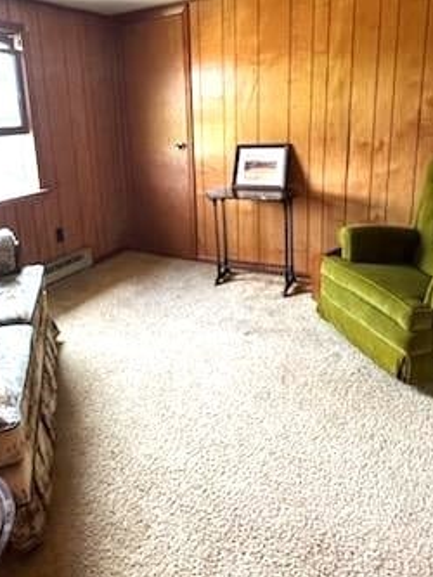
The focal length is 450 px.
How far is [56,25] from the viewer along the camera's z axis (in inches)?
123

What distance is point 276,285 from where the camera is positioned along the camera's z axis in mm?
3555

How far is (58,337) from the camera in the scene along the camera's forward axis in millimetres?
2762

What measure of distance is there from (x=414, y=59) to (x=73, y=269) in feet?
9.57

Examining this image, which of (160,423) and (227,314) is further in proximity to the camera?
(227,314)

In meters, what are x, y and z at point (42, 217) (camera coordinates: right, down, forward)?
(-1.35, -0.56, 3.35)

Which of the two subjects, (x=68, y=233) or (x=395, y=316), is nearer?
(x=395, y=316)

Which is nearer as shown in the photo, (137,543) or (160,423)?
(137,543)

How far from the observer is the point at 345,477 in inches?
72.5

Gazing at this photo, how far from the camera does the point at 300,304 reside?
323 cm

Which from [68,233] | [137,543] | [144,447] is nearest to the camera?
[137,543]

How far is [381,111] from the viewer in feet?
9.80

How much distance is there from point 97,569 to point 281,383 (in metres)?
1.18

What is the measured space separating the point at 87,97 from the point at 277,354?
2567 mm

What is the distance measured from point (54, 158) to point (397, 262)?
2.54 m

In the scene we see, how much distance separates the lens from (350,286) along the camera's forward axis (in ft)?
8.49

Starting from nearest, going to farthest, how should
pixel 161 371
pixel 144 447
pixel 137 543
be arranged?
1. pixel 137 543
2. pixel 144 447
3. pixel 161 371

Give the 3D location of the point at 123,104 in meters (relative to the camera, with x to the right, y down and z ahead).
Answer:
(-0.85, -1.68, 3.87)

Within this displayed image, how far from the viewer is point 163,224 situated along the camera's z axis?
13.6 feet

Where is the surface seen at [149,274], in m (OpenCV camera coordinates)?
(-0.57, -0.14, 3.78)

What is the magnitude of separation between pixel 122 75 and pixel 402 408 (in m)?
3.32

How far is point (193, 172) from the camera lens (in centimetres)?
381

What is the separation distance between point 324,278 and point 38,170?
218 centimetres
